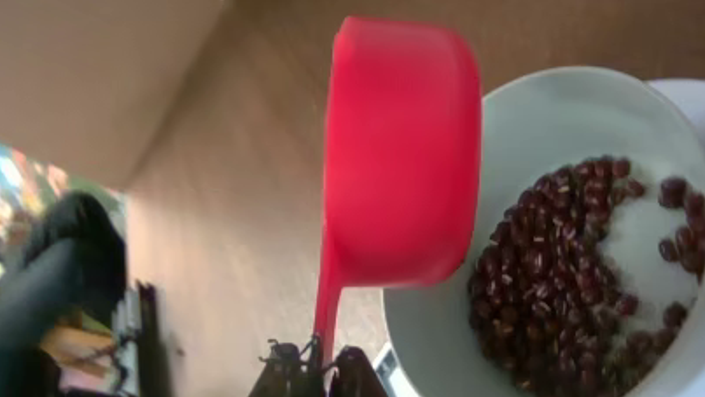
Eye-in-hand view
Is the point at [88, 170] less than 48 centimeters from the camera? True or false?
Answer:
false
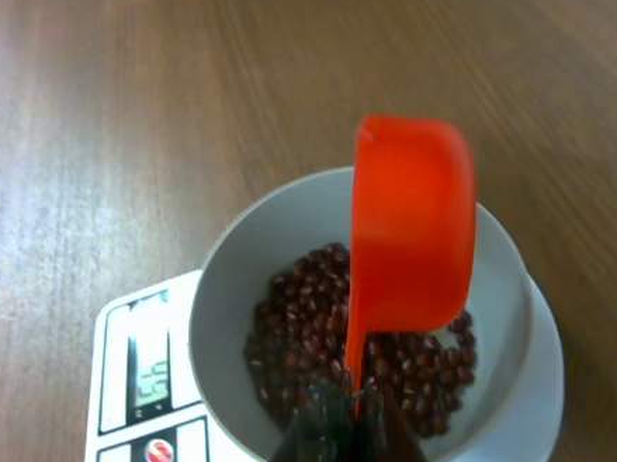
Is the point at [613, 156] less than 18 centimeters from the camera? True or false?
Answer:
false
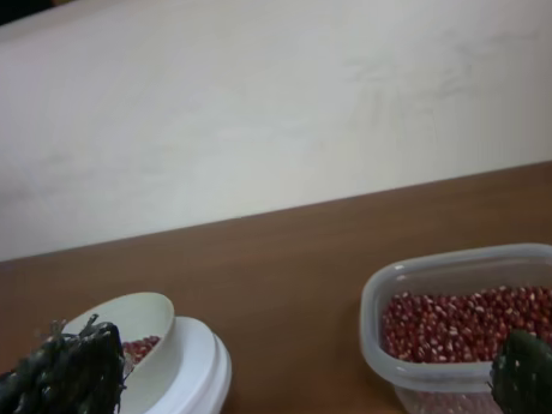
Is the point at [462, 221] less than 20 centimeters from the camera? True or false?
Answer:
false
